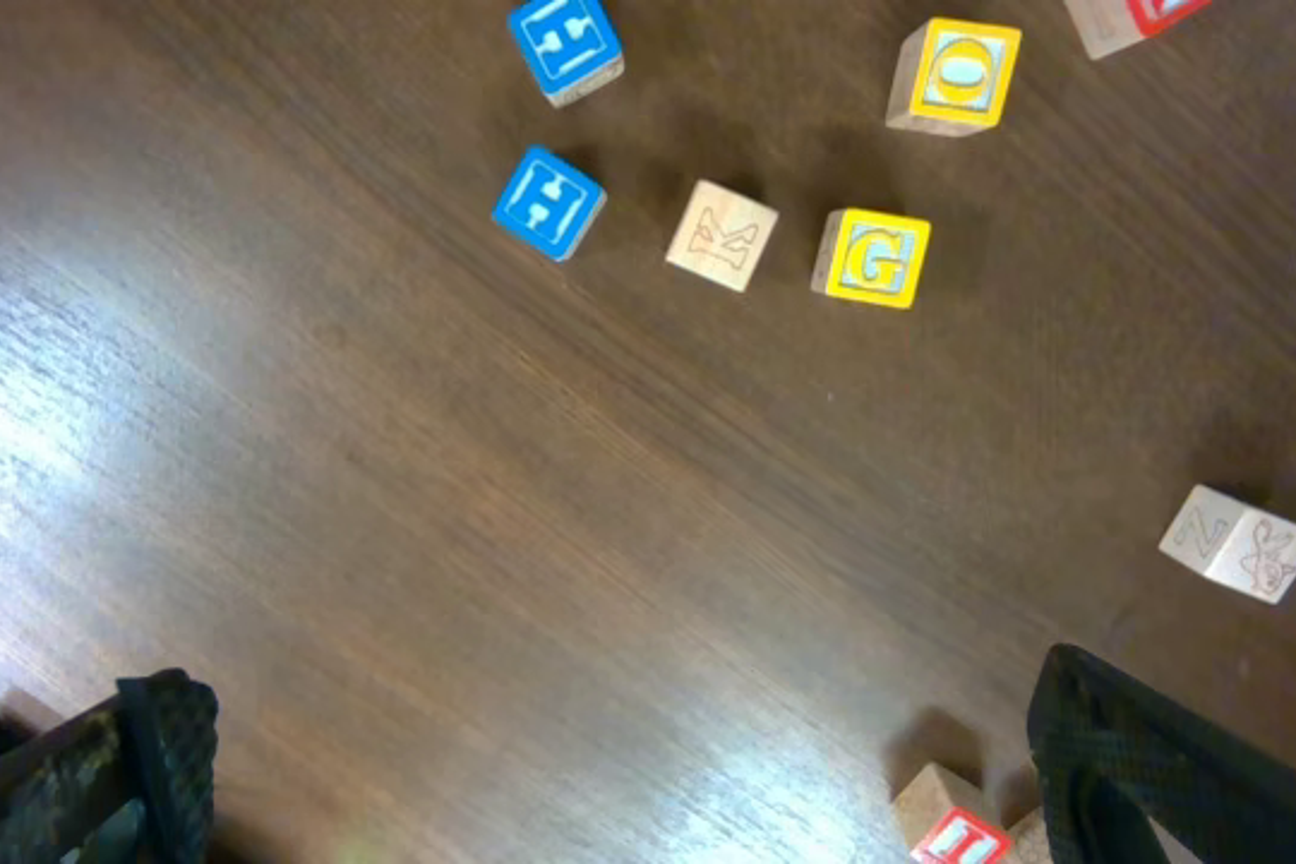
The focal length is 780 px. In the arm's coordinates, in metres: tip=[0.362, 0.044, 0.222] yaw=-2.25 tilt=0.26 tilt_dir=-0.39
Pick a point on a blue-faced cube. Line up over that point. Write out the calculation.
Blue-faced cube: at (553, 200)
Where the gripper would land: (639, 398)
Error right in the image ≈ -0.031 m
Error up in the image ≈ 0.075 m
Image right, in the arm's axes = (cos(yaw), sin(yaw)) = (cos(-2.25), sin(-2.25)) = (-0.628, -0.778)
Image up, in the arm's axes = (-sin(yaw), cos(yaw)) = (0.778, -0.628)
Move = error right × image right + error up × image up = -0.031 × (-0.628, -0.778) + 0.075 × (0.778, -0.628) = (0.078, -0.023) m
Goal = tip + move = (0.362, 0.044) + (0.078, -0.023) = (0.440, 0.021) m
Distance to move = √(0.078² + (-0.023)²) = 0.081 m
Lined up before moving (within 0.02 m)? 0.081 ≥ 0.02, so no
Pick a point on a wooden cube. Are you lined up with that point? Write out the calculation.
Wooden cube: at (728, 224)
Where the gripper would land: (639, 398)
Error right in the image ≈ 0.031 m
Error up in the image ≈ 0.067 m
Image right, in the arm's axes = (cos(yaw), sin(yaw)) = (cos(-2.25), sin(-2.25)) = (-0.628, -0.778)
Image up, in the arm's axes = (-sin(yaw), cos(yaw)) = (0.778, -0.628)
Move = error right × image right + error up × image up = 0.031 × (-0.628, -0.778) + 0.067 × (0.778, -0.628) = (0.033, -0.066) m
Goal = tip + move = (0.362, 0.044) + (0.033, -0.066) = (0.395, -0.022) m
Distance to move = √(0.033² + (-0.066)²) = 0.074 m
Lined up (within 0.02 m)? 0.074 ≥ 0.02, so no
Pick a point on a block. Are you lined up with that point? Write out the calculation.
Block: at (1230, 541)
Where the gripper would land: (639, 398)
Error right in the image ≈ 0.220 m
Error up in the image ≈ -0.043 m
Image right, in the arm's axes = (cos(yaw), sin(yaw)) = (cos(-2.25), sin(-2.25)) = (-0.628, -0.778)
Image up, in the arm's axes = (-sin(yaw), cos(yaw)) = (0.778, -0.628)
Move = error right × image right + error up × image up = 0.220 × (-0.628, -0.778) + (-0.043) × (0.778, -0.628) = (-0.172, -0.144) m
Goal = tip + move = (0.362, 0.044) + (-0.172, -0.144) = (0.190, -0.100) m
Distance to move = √((-0.172)² + (-0.144)²) = 0.224 m
Lined up (within 0.02 m)? 0.224 ≥ 0.02, so no
